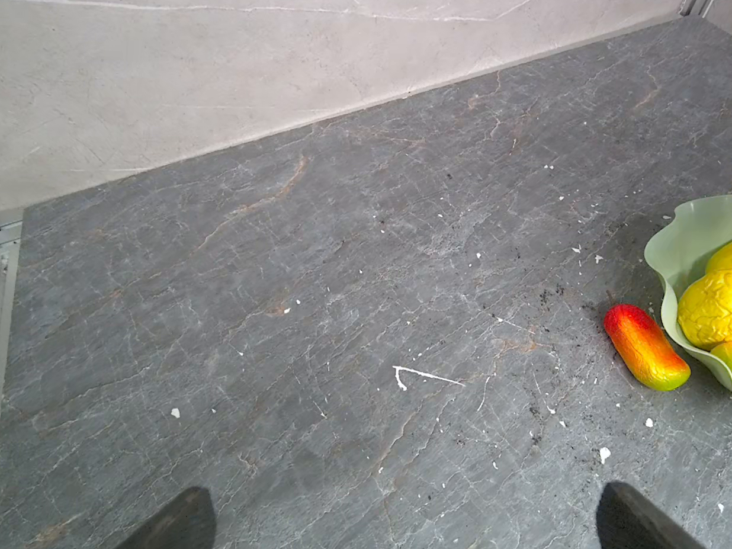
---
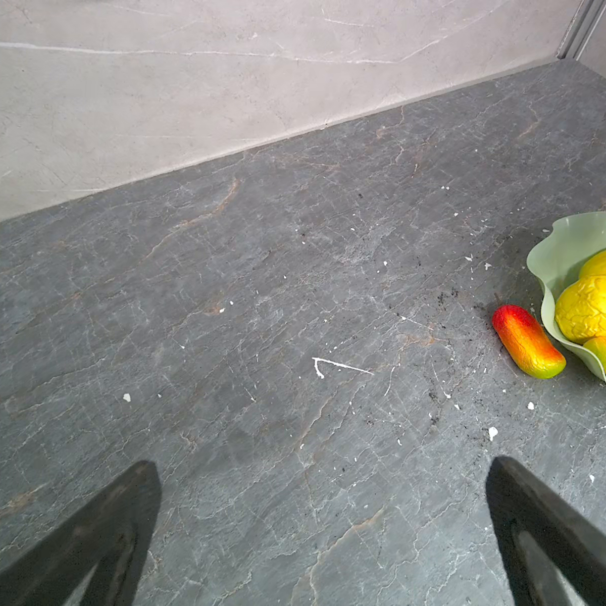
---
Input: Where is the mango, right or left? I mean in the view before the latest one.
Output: Right.
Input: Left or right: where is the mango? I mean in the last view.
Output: Right.
